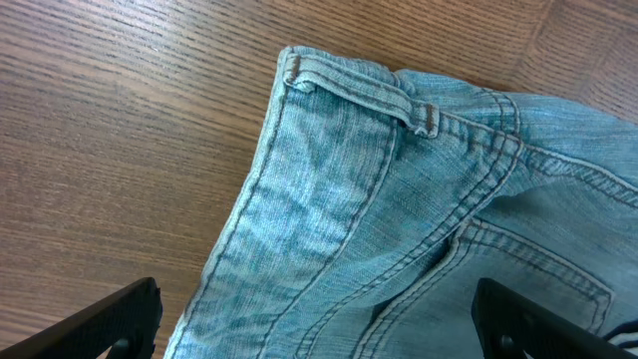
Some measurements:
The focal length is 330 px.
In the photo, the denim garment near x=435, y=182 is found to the right of the gripper.
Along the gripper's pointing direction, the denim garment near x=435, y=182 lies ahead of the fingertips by 4 cm.
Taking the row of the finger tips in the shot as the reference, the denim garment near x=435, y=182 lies above it.
